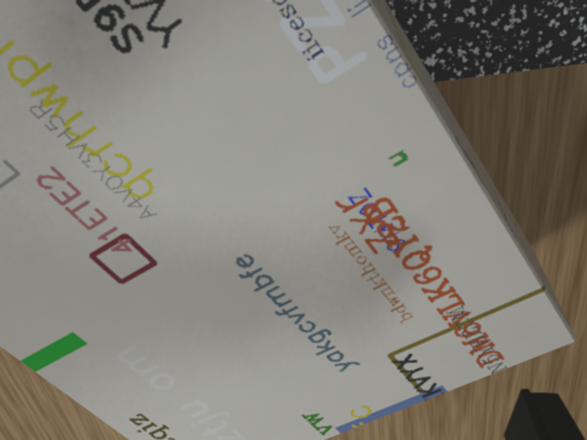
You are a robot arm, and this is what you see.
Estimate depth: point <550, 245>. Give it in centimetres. 22.8 centimetres.
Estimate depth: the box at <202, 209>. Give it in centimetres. 16.2 centimetres.
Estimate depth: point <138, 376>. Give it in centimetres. 19.9 centimetres.
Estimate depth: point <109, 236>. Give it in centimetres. 16.6 centimetres.
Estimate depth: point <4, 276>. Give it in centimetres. 17.4 centimetres.
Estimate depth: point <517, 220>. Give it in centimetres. 22.2 centimetres.
